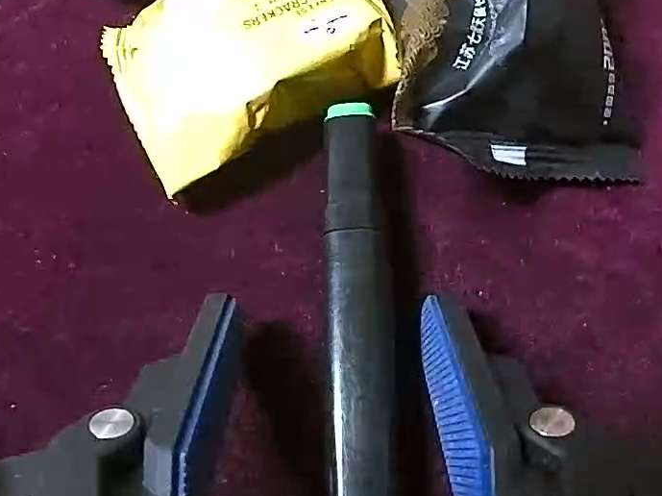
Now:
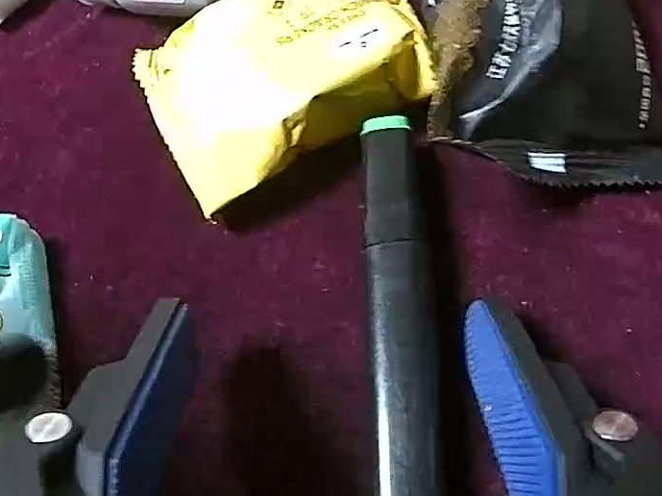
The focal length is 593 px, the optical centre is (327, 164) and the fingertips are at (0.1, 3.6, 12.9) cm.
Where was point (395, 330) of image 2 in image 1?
[352, 318]
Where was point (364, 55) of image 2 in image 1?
[330, 41]
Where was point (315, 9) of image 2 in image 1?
out of view
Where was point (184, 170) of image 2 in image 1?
[149, 151]
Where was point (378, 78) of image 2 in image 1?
[343, 64]
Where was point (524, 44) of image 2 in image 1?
[490, 37]
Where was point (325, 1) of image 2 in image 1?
out of view
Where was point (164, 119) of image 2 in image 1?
[130, 99]
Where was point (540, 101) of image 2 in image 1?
[503, 94]
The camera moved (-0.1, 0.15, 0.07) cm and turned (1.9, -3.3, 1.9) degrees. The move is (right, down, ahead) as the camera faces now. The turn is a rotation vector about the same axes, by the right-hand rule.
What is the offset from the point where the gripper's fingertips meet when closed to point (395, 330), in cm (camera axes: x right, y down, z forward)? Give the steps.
In image 1: (352, 318)
Lens distortion: small
With the camera's turn undone = (352, 318) rotated by (-1.9, 3.3, -1.9) degrees = (392, 338)
Disparity in y = 338 − 330 = 8 px, too small to triangulate
Depth ≈ 11.5 cm
Right of the camera = (x − centre x) × depth / focal length = (395 − 327) × 11.5 / 593 = 1.3 cm
Down from the camera = (y − centre y) × depth / focal length = (330 − 164) × 11.5 / 593 = 3.2 cm
From the fingertips = (right, down, depth) − fingertips = (1.3, 3.2, 11.5) − (0.1, 3.6, 12.9) = (1.2, -0.4, -1.4) cm
Would the fingertips close on that exact spot? yes
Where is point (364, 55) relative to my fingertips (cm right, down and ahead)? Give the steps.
In image 1: (330, 41)
Lens distortion: small
With the camera's turn undone = (330, 41) rotated by (-1.9, 3.3, -1.9) degrees = (360, 61)
Disparity in y = 61 − 55 = 6 px, too small to triangulate
Depth ≈ 14.3 cm
Right of the camera = (x − centre x) × depth / focal length = (364 − 327) × 14.3 / 593 = 0.9 cm
Down from the camera = (y − centre y) × depth / focal length = (55 − 164) × 14.3 / 593 = -2.6 cm
From the fingertips = (right, down, depth) − fingertips = (0.9, -2.6, 14.3) − (0.1, 3.6, 12.9) = (0.8, -6.2, 1.4) cm
Would the fingertips close on that exact spot? no
